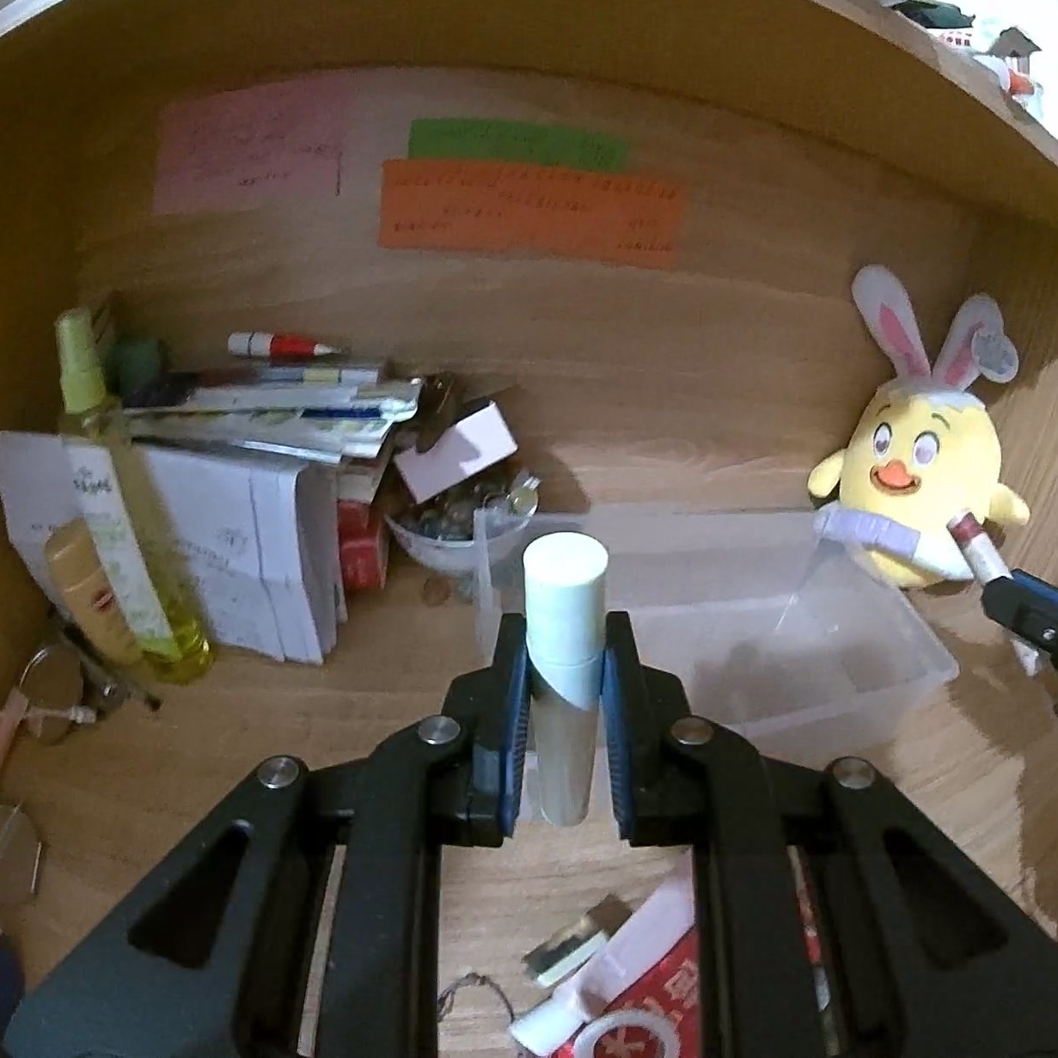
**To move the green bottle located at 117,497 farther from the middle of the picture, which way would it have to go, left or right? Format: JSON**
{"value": "left"}

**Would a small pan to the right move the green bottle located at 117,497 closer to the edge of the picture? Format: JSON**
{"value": "yes"}

